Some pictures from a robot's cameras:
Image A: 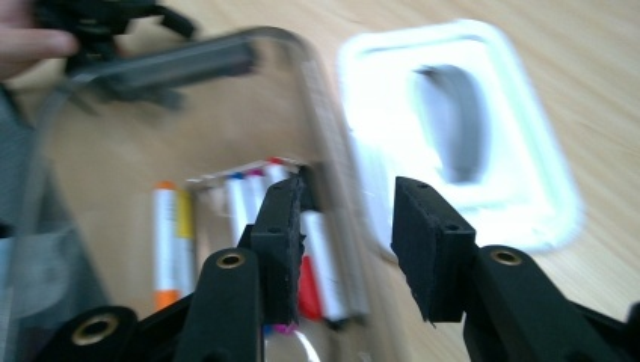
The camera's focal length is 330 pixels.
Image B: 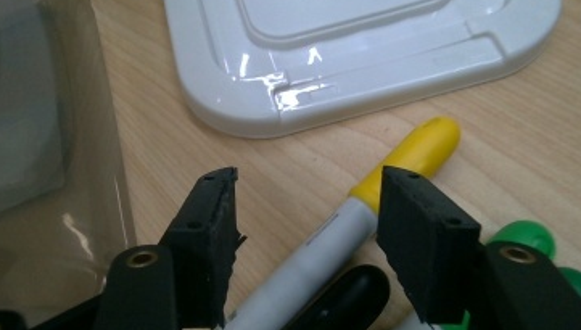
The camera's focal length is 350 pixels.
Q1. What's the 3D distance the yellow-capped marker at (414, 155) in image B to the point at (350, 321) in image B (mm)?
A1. 61 mm

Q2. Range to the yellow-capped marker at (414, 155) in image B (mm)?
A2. 127 mm

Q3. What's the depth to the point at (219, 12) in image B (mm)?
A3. 168 mm

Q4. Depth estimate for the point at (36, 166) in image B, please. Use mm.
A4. 151 mm

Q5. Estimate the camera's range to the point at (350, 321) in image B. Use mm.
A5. 107 mm

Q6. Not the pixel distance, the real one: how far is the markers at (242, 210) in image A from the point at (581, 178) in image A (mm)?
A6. 285 mm

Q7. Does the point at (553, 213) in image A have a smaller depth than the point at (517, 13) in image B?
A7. nope

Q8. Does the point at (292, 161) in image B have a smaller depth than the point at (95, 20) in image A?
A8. yep

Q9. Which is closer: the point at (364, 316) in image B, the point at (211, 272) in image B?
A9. the point at (211, 272) in image B

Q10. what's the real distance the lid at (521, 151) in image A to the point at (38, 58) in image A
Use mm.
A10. 419 mm

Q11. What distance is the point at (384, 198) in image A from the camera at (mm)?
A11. 271 mm

